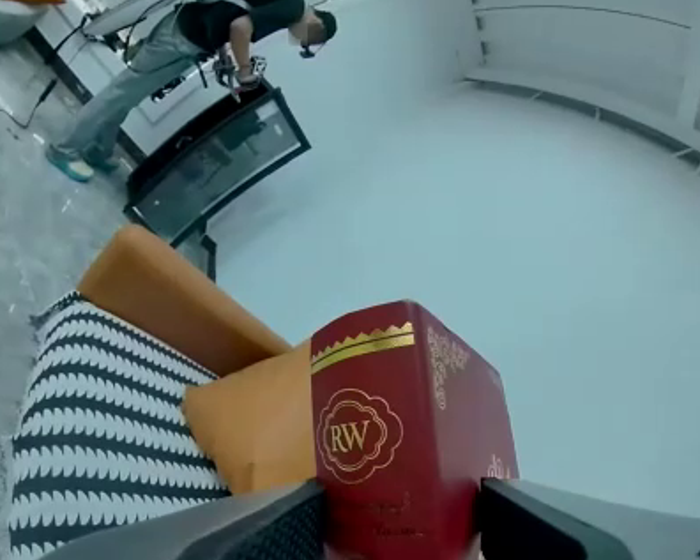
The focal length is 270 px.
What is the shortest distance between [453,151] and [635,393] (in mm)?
1481

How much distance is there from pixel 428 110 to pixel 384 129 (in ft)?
1.31

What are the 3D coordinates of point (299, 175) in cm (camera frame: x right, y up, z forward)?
(-39.1, 80.1, 208.9)

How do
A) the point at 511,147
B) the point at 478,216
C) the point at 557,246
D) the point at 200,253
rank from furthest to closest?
1. the point at 200,253
2. the point at 511,147
3. the point at 478,216
4. the point at 557,246

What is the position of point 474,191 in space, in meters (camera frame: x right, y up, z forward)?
(0.554, 0.433, 1.161)

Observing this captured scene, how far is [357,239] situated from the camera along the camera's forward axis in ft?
4.19

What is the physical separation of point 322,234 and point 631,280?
1.36m

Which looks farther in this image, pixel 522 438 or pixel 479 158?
pixel 479 158

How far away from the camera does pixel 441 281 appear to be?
91.8 cm

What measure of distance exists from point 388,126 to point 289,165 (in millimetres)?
871

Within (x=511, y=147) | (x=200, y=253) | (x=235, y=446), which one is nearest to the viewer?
(x=235, y=446)

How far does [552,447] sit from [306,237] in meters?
1.42

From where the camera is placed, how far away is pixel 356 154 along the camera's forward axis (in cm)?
192.4

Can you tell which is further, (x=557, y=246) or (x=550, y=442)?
(x=557, y=246)

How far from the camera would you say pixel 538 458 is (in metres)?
0.44

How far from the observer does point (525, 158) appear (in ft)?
3.89

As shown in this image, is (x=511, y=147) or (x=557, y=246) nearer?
(x=557, y=246)

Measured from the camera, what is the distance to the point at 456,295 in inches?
33.52

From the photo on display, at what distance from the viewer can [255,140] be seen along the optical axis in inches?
55.13

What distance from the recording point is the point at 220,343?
596mm

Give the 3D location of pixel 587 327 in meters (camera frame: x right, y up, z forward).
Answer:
(0.688, -0.103, 0.583)

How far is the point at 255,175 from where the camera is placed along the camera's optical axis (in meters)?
1.48

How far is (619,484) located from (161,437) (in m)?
0.97
